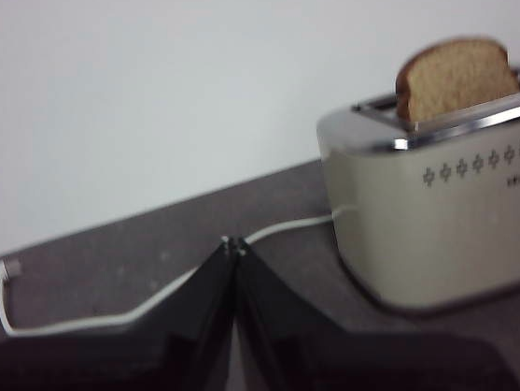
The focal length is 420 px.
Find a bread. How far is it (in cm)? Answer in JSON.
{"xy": [457, 73], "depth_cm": 36.6}
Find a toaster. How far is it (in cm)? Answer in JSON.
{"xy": [427, 195], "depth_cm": 33.5}
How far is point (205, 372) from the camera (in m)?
0.085
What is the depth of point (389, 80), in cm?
83.9
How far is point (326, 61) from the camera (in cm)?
79.9
